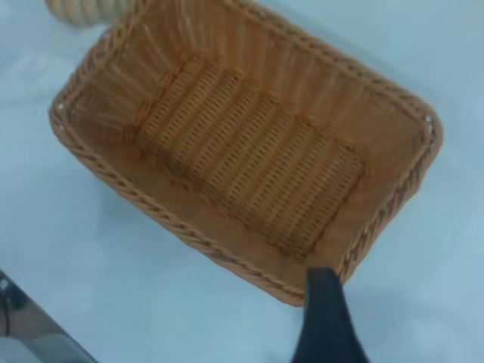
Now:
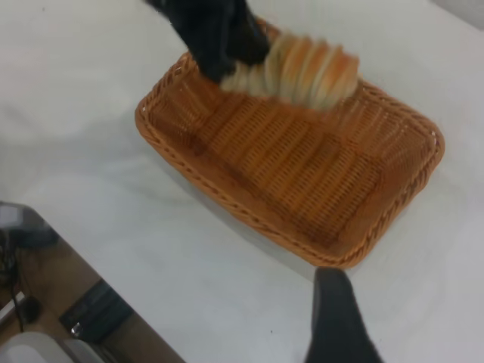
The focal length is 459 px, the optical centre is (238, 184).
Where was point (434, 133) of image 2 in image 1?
[429, 118]
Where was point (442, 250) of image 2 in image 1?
[441, 255]
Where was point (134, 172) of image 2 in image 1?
[69, 176]
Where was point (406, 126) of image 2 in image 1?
[393, 110]
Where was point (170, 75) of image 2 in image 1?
[90, 59]
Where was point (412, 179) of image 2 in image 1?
[401, 182]
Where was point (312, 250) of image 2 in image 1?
[277, 281]
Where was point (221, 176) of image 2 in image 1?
[170, 179]
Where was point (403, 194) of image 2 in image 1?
[390, 202]
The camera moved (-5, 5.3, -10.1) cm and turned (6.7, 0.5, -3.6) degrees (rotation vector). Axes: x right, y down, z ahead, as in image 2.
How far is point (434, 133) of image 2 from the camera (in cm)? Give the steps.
Match in image 1: (429, 118)
Lens distortion: small
With the camera's turn undone = (429, 118) rotated by (-6.7, -0.5, 3.6) degrees = (425, 184)
Disparity in y = 184 - 133 = 51 px
Pixels from centre = 184 - 184 = 0 px
Depth = (focal length * move down - pixels from centre * move ahead) / disparity = (459 * 5.3 - 0 * (-10.1)) / 51 = (2432.7 - 0) / 51 = 2432.7 / 51 = 47.7 cm
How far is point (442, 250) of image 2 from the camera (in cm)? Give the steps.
Match in image 1: (441, 255)
Lens distortion: small
With the camera's turn undone = (441, 255) rotated by (-6.7, -0.5, 3.6) degrees = (435, 324)
Disparity in y = 324 - 250 = 74 px
Pixels from centre = 324 - 184 = 140 px
Depth = (focal length * move down - pixels from centre * move ahead) / disparity = (459 * 5.3 - 140 * (-10.1)) / 74 = (2432.7 - (-1414)) / 74 = 3846.7 / 74 = 52.0 cm
